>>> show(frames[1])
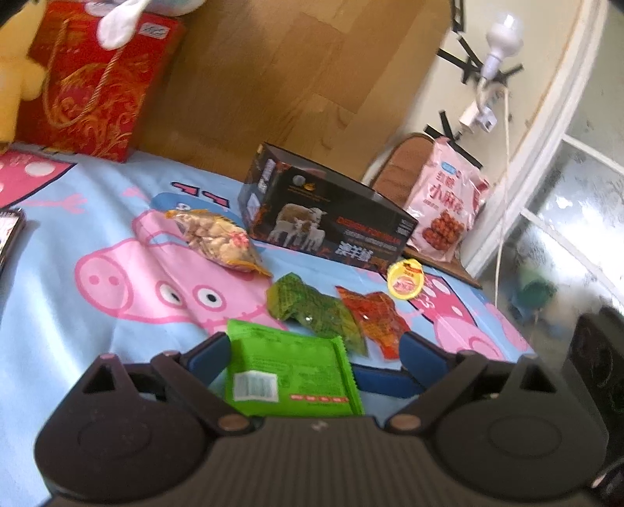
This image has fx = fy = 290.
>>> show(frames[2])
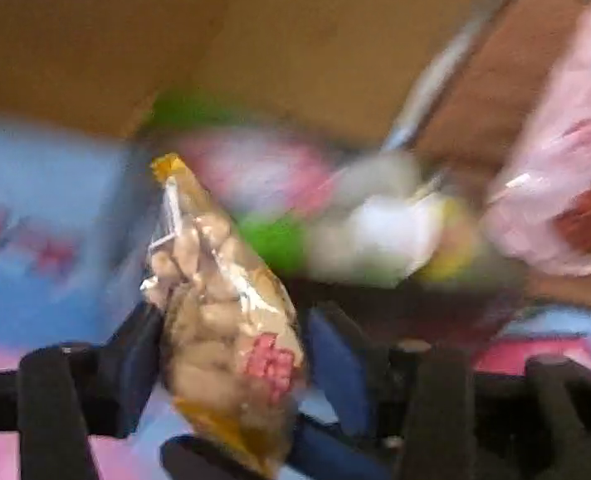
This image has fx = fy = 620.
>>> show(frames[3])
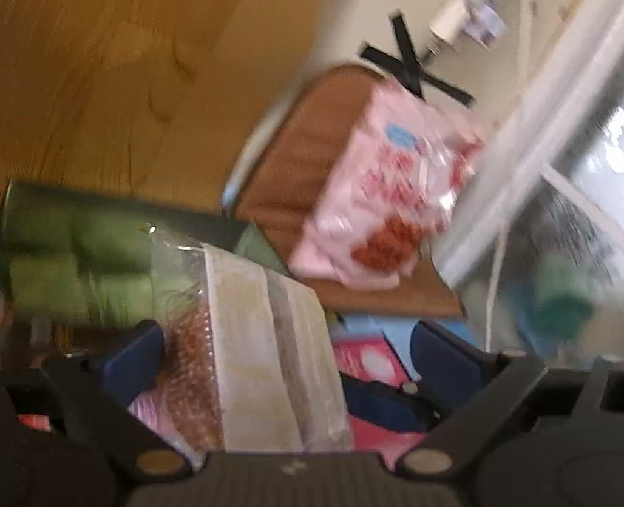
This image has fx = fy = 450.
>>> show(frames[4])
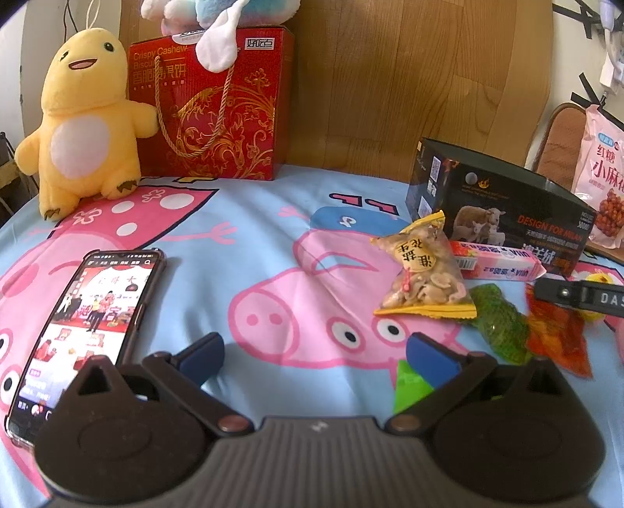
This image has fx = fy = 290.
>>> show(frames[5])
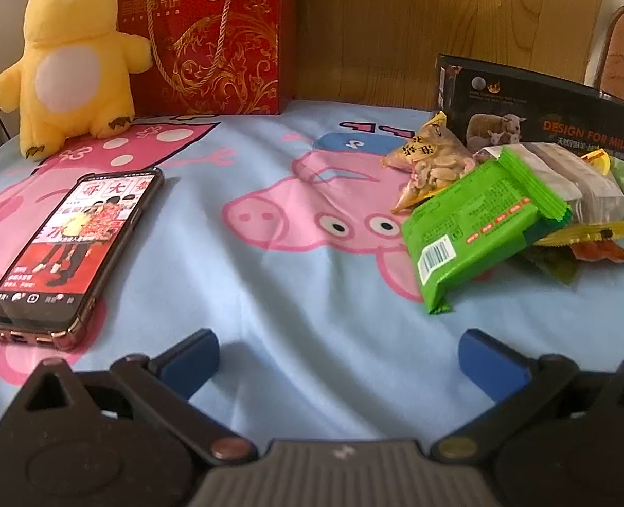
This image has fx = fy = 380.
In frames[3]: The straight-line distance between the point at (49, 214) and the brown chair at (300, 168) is 0.299 m.
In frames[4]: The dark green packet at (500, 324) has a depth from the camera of 0.162 m.
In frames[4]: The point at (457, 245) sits 0.211 m from the camera.
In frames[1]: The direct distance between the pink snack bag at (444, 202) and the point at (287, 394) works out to 0.498 m.
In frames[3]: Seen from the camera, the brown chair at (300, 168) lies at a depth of 0.495 m.
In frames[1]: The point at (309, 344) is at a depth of 0.171 m.
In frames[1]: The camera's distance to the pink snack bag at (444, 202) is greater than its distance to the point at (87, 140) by 0.269 m.
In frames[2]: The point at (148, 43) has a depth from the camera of 0.396 m.
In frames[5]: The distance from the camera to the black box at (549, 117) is 0.245 m.
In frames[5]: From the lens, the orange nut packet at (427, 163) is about 0.219 m away.
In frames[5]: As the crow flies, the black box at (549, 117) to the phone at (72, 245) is 0.344 m.
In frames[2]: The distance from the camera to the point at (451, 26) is 0.447 m.
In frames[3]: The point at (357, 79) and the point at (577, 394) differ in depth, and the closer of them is the point at (577, 394).
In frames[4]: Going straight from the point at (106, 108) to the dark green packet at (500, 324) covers 0.404 m.
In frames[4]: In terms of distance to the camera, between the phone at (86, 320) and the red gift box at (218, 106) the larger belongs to the red gift box.
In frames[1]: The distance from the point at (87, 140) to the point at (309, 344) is 0.355 m.
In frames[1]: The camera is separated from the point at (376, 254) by 0.351 m.
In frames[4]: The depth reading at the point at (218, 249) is 0.211 m.
